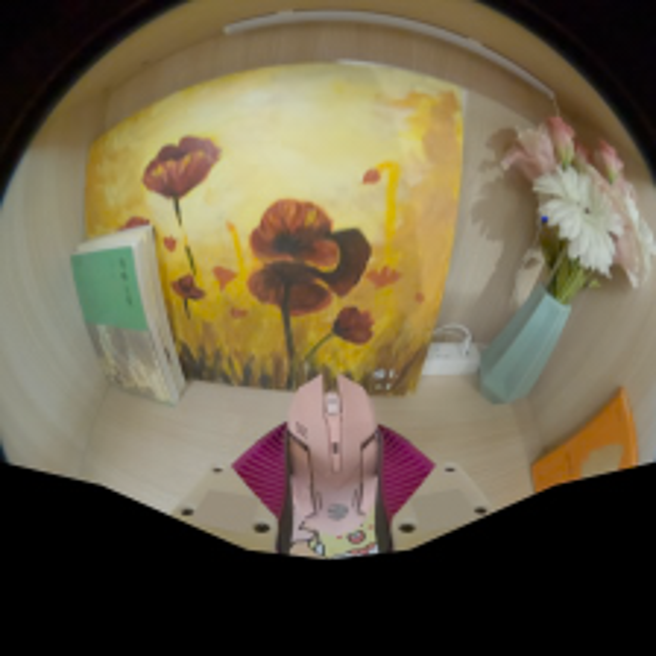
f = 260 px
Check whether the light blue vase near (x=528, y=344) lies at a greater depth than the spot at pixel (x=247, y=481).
Yes
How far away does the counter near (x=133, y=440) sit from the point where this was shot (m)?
0.260 m
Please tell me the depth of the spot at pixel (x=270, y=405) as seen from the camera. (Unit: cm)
33.3 cm
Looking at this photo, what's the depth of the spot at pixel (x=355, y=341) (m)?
0.293 m
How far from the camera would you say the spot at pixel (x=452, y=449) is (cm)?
28.6 cm
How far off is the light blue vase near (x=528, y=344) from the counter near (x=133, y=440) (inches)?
22.0 in
